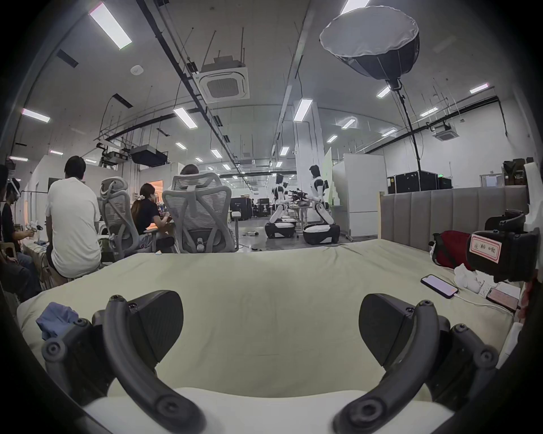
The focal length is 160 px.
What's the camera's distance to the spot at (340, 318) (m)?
0.34 meters

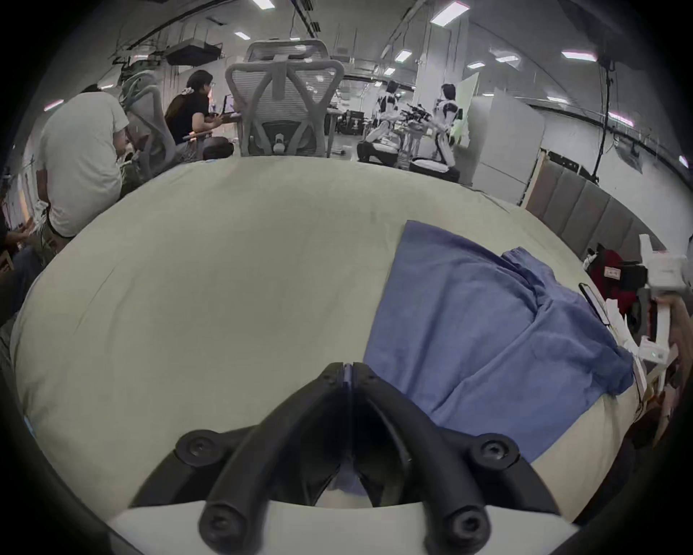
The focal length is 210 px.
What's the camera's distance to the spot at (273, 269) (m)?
0.24 meters

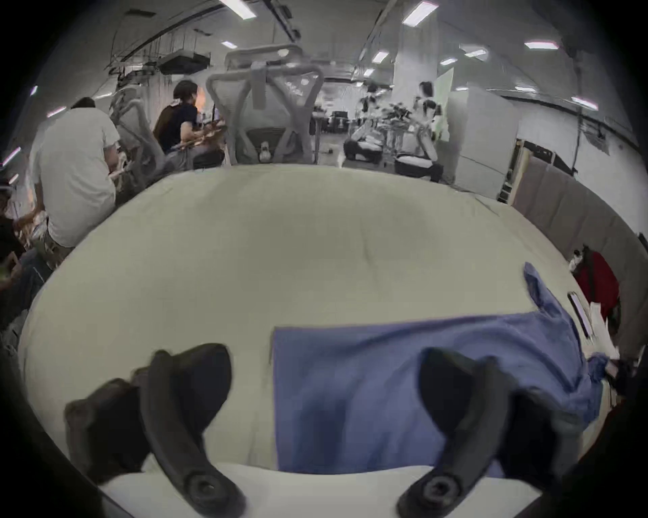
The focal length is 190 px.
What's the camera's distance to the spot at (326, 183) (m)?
0.55 meters

